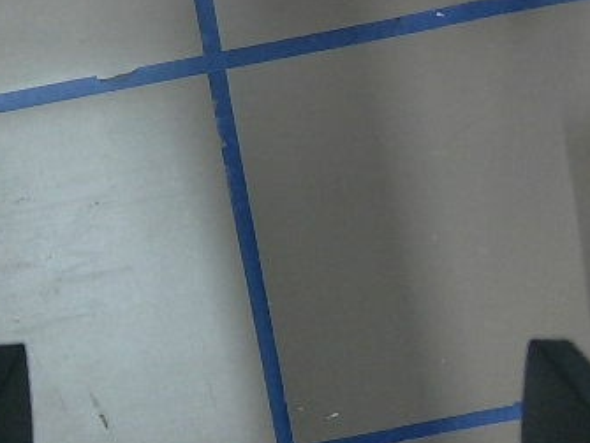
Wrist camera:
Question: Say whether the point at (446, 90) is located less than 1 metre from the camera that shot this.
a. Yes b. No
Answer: a

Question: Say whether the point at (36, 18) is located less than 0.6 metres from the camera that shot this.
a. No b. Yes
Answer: b

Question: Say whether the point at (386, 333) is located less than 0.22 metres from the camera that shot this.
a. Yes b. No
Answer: b

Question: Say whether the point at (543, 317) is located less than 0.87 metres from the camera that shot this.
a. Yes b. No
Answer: a

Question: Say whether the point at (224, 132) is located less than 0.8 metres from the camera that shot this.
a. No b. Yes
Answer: b

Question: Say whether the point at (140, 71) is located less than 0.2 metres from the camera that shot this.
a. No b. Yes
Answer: a

